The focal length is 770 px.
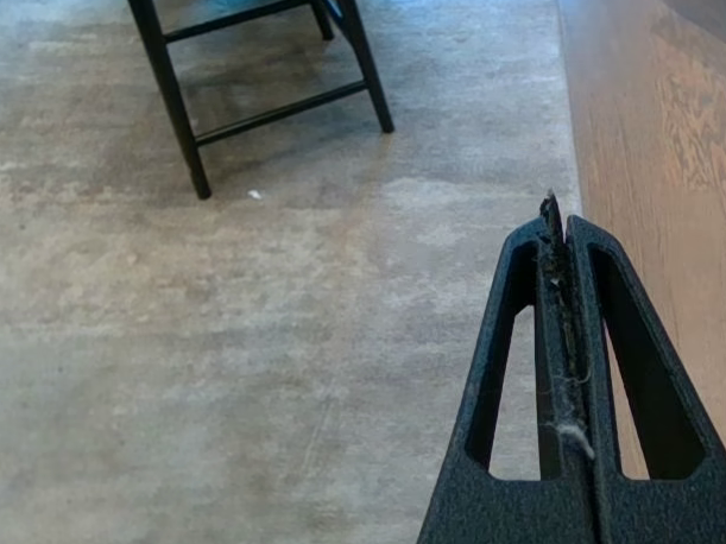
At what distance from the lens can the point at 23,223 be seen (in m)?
1.667

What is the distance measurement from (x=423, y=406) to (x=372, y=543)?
0.754ft

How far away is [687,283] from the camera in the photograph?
130.6cm

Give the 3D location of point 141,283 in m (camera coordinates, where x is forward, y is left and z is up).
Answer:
(1.519, 0.397, -0.023)

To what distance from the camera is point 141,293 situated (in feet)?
4.931

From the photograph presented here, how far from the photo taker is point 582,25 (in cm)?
178.7

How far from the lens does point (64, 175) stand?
1738 mm

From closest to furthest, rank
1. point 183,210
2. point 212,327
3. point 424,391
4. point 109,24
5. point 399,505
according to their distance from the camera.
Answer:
point 399,505
point 424,391
point 212,327
point 183,210
point 109,24

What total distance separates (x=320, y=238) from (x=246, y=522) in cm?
54.7

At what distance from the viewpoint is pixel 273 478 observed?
123.3 centimetres

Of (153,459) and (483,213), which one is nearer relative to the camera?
(153,459)

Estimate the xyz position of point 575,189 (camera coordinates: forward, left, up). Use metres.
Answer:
(1.467, -0.417, 0.160)

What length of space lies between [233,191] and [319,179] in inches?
6.80

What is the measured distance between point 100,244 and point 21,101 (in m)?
0.533

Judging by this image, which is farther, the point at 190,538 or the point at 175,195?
the point at 175,195

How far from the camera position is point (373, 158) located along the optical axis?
161.9 cm

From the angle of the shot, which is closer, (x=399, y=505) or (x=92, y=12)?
(x=399, y=505)

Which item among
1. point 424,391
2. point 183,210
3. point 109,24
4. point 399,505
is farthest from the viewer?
point 109,24

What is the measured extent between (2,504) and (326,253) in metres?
0.654

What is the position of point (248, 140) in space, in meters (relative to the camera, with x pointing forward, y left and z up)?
(1.710, 0.230, 0.277)

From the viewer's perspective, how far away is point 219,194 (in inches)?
64.03

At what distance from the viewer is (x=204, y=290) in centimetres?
148.2

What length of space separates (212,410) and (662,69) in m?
1.185
